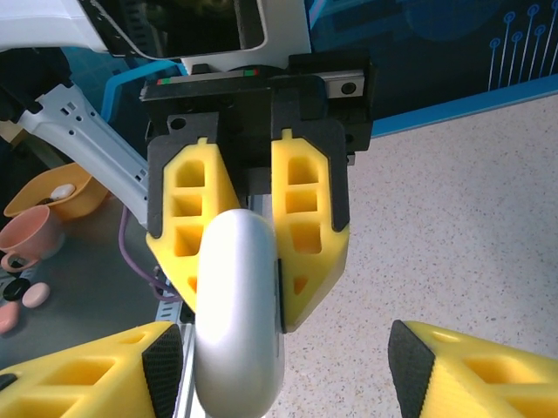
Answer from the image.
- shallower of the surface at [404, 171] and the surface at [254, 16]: The surface at [254, 16].
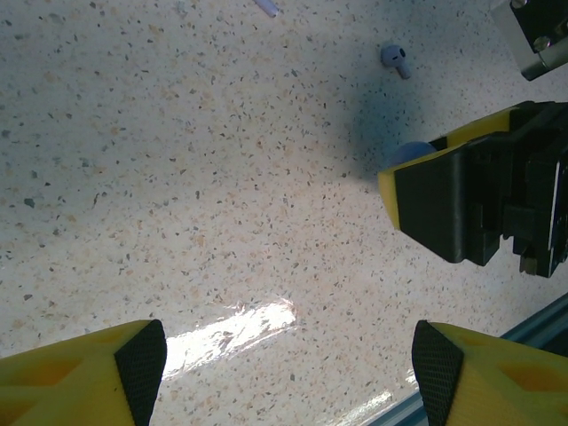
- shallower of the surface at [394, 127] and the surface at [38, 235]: The surface at [38, 235].
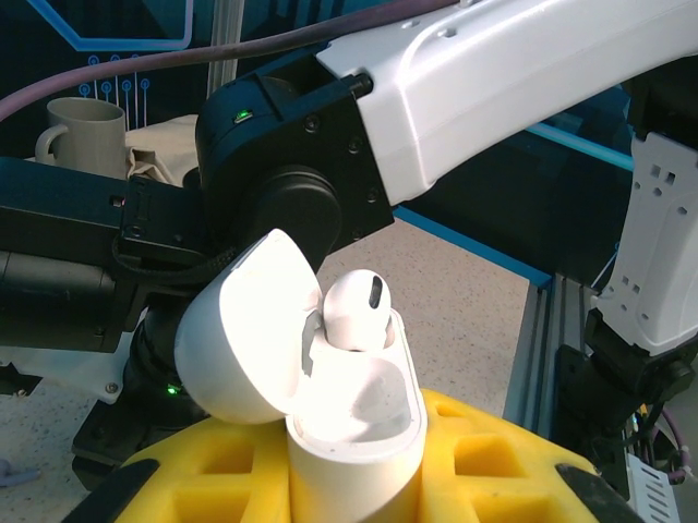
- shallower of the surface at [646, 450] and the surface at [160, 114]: The surface at [646, 450].
